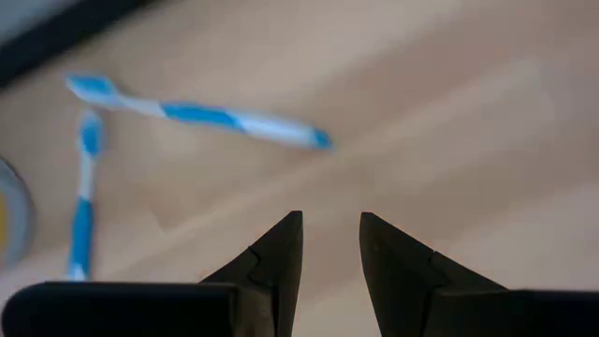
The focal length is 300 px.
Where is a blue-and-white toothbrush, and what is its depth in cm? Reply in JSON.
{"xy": [94, 89], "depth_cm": 21.4}
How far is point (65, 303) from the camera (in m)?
0.035
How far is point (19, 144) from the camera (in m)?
0.227
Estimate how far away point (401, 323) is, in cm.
7.1
